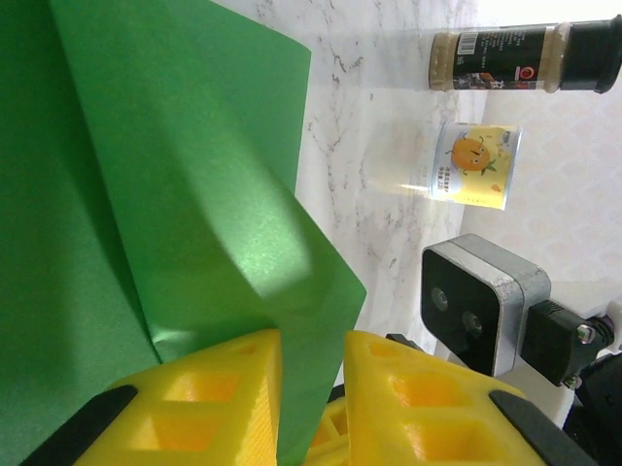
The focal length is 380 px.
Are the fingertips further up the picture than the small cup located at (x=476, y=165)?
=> No.
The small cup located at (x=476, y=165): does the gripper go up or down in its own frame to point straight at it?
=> To aim directly at the small cup located at (x=476, y=165), the end effector must shift, in its own frame, down.
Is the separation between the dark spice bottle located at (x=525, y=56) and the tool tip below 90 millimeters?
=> no
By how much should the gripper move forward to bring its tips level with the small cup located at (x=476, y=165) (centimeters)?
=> 24 centimeters from the fingertips.
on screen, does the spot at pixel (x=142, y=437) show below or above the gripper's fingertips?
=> The spot at pixel (x=142, y=437) appears below the gripper's fingertips in the photo.
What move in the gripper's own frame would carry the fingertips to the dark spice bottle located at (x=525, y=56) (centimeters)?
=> It's 13 centimeters right, 5 centimeters up and 19 centimeters forward.
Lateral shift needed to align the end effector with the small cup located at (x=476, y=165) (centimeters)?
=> Looks like 13 centimeters right.
